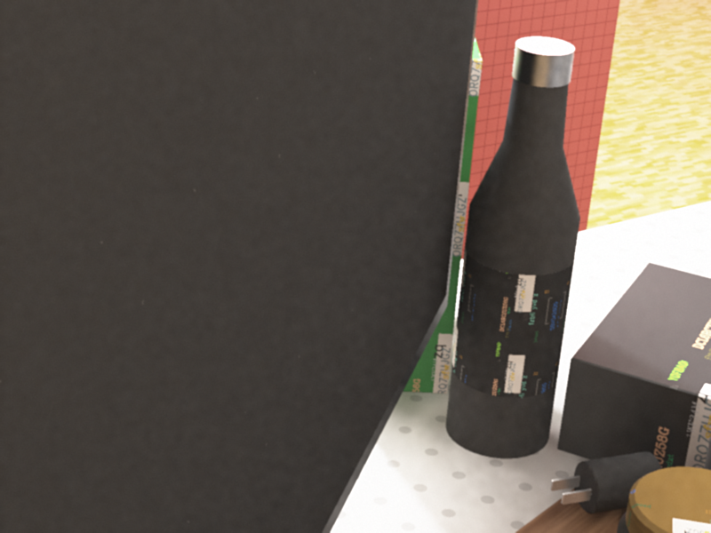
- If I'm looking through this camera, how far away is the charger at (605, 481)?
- approximately 0.780 meters
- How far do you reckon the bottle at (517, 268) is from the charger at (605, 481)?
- approximately 0.120 meters
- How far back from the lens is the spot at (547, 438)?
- approximately 0.852 meters
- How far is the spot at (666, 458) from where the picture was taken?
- approximately 0.817 meters
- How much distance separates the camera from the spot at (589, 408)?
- approximately 0.827 meters
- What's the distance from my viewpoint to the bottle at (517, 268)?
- approximately 0.784 meters
